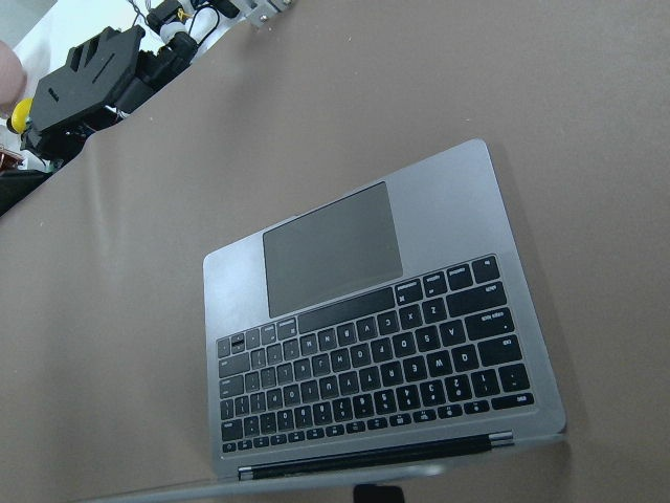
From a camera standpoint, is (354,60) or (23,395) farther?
(23,395)

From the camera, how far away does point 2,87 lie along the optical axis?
111.4 centimetres

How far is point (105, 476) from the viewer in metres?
0.526

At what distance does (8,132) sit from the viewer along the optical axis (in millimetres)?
1130

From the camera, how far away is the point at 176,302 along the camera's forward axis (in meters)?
0.527

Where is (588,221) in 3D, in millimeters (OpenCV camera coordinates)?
(166, -19, 318)

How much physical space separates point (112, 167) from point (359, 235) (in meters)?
0.434

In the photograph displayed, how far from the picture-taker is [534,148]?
34.9 cm

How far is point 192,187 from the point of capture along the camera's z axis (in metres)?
0.560

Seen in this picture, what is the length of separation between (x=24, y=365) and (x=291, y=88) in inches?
21.27

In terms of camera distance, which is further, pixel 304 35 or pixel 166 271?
pixel 166 271

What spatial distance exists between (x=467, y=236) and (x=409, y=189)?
6.4cm

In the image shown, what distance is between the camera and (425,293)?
14.11 inches

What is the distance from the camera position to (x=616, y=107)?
0.324m

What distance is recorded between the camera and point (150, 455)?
0.495 metres

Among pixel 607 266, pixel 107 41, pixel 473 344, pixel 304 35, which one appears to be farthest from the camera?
pixel 107 41

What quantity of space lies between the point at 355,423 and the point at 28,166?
2.940 ft

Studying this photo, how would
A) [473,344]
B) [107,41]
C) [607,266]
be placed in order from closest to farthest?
[607,266], [473,344], [107,41]

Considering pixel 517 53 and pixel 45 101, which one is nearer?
pixel 517 53

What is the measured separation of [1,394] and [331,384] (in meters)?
0.581

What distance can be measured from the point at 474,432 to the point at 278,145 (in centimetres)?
32.6

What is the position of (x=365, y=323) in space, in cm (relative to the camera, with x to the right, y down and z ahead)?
(2.3, 5.8, 38.0)

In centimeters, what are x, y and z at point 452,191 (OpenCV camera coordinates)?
(8.9, -4.5, 36.8)
